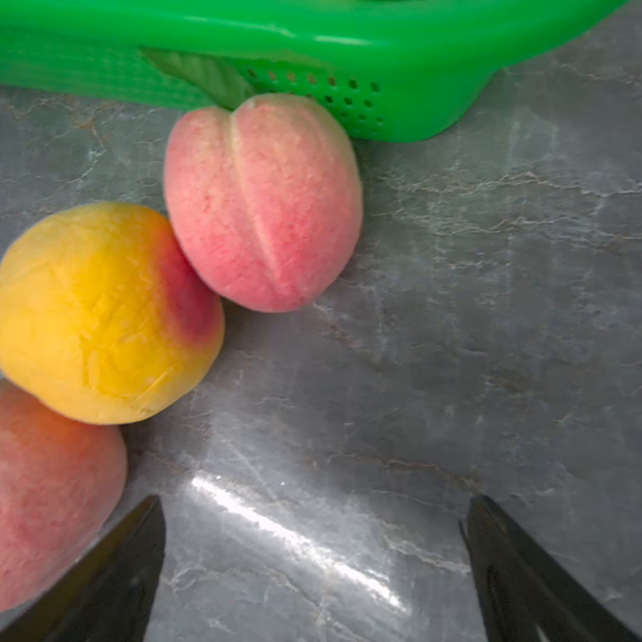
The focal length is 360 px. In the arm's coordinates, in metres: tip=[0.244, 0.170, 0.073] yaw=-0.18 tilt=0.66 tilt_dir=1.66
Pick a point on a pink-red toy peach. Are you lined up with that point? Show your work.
Pink-red toy peach: pixel (262, 183)
Where the gripper would land if lowered straight down: (342, 464)
Gap right in the picture ≈ -0.016 m
Gap up in the picture ≈ 0.090 m
Picture right, in the arm's axes = (cos(yaw), sin(yaw)) = (cos(-0.18), sin(-0.18)) = (0.984, -0.179)
Picture up, in the arm's axes = (-sin(yaw), cos(yaw)) = (0.179, 0.984)
Move = gap right · picture right + gap up · picture up = -0.016 · (0.984, -0.179) + 0.090 · (0.179, 0.984) = (0.000, 0.091) m
Target = tip + move = (0.244, 0.170) + (0.000, 0.091) = (0.244, 0.261) m
Distance to move = √(0.000² + 0.091²) = 0.091 m
Lined up (within 0.02 m)? 0.091 ≥ 0.02, so no
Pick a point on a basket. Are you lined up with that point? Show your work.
Basket: pixel (355, 43)
Where the gripper would land if lowered straight down: (342, 464)
Gap right in the picture ≈ 0.014 m
Gap up in the picture ≈ 0.102 m
Picture right, in the arm's axes = (cos(yaw), sin(yaw)) = (cos(-0.18), sin(-0.18)) = (0.984, -0.179)
Picture up, in the arm's axes = (-sin(yaw), cos(yaw)) = (0.179, 0.984)
Move = gap right · picture right + gap up · picture up = 0.014 · (0.984, -0.179) + 0.102 · (0.179, 0.984) = (0.032, 0.098) m
Target = tip + move = (0.244, 0.170) + (0.032, 0.098) = (0.276, 0.268) m
Distance to move = √(0.032² + 0.098²) = 0.103 m
Lined up (within 0.02 m)? 0.103 ≥ 0.02, so no
